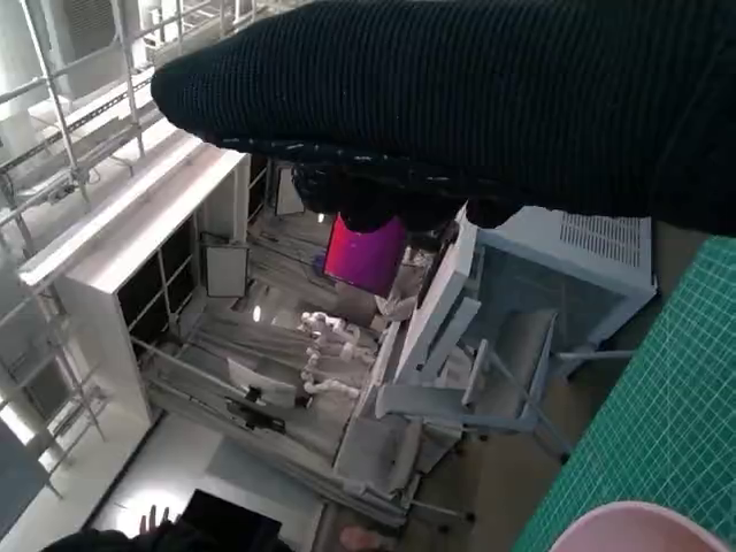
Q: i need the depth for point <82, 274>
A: 283.7 cm
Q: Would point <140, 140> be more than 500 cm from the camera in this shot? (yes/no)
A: no
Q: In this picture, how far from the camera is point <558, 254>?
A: 159.1 cm
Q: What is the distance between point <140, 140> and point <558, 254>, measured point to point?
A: 280.0 cm
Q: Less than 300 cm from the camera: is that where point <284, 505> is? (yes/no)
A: no
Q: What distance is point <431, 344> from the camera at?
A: 171.2 cm
